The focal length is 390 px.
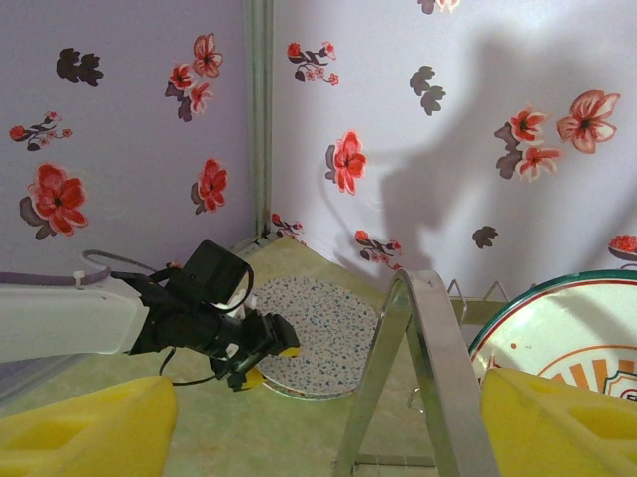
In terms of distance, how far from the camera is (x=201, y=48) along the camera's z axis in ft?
2.043

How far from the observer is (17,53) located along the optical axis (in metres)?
0.453

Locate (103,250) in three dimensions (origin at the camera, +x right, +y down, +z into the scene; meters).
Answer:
(-0.371, 0.020, 0.655)

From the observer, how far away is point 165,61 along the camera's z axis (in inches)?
23.16

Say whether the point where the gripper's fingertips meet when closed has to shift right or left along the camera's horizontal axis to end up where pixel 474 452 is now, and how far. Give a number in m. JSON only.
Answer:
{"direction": "right", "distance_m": 0.057}

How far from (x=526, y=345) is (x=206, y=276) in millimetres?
327

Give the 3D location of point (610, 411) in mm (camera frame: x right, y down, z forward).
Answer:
(53, 32, 70)

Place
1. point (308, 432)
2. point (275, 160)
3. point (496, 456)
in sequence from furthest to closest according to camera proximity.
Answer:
point (275, 160), point (308, 432), point (496, 456)

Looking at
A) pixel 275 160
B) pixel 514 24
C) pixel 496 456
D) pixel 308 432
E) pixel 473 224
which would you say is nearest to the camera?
pixel 496 456

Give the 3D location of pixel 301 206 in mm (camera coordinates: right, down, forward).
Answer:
(-43, -70, 828)

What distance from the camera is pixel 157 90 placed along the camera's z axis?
601 millimetres

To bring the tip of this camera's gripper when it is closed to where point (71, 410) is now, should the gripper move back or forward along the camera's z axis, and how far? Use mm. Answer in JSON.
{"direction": "back", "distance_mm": 20}

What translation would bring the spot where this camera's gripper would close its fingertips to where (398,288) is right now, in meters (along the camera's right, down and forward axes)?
(0.049, -0.004, 0.161)

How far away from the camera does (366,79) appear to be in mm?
600

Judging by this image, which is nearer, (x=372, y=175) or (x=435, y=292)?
(x=435, y=292)

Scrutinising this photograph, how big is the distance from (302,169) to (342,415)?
0.457 meters

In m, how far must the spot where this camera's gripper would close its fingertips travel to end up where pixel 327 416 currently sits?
0.527

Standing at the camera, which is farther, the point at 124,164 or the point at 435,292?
the point at 124,164

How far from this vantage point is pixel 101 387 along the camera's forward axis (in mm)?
576

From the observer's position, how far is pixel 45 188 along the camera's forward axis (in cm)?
54.1

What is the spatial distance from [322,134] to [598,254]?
46.3cm

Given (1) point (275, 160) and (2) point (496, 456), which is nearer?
(2) point (496, 456)

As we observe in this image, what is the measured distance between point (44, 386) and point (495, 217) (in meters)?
0.712

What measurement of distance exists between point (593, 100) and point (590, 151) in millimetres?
58

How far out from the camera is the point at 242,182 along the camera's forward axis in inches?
32.79

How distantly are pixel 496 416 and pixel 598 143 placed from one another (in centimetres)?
48.0

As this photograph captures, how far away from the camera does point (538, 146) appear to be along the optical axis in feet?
1.595
